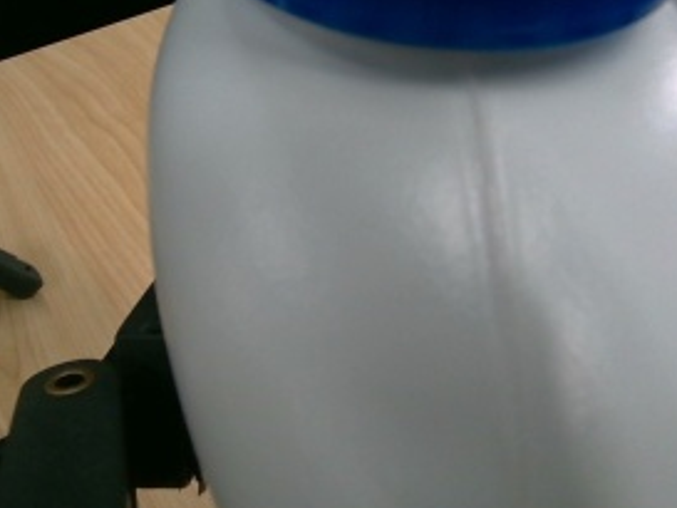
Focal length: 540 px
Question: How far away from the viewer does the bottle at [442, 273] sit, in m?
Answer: 0.057

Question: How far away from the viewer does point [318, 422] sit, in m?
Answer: 0.056

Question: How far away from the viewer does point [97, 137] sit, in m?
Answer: 0.390

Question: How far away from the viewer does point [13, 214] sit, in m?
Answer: 0.343

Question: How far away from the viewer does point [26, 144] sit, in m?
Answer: 0.383

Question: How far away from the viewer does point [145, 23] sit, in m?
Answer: 0.486

